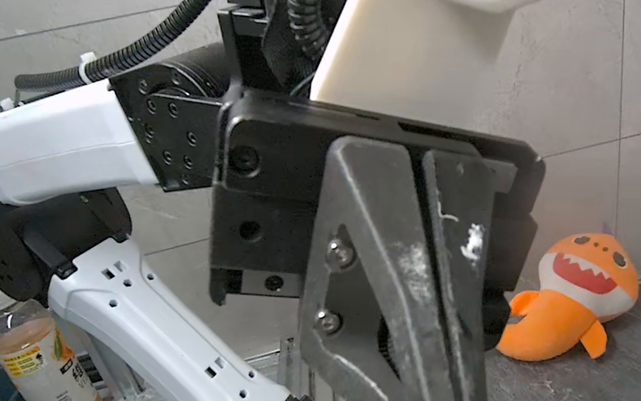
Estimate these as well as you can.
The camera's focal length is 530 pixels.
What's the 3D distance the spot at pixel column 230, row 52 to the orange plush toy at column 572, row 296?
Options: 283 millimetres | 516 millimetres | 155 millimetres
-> 516 millimetres
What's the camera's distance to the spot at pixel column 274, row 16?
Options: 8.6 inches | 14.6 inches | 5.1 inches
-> 8.6 inches
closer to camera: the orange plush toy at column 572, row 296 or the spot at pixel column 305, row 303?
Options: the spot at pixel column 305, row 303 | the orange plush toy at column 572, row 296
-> the spot at pixel column 305, row 303
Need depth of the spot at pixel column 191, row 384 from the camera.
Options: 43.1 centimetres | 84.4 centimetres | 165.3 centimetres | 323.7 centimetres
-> 43.1 centimetres
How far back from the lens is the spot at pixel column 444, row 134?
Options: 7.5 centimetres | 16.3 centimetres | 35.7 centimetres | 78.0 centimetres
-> 16.3 centimetres
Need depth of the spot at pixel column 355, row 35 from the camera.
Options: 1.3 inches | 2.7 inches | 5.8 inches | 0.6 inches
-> 5.8 inches
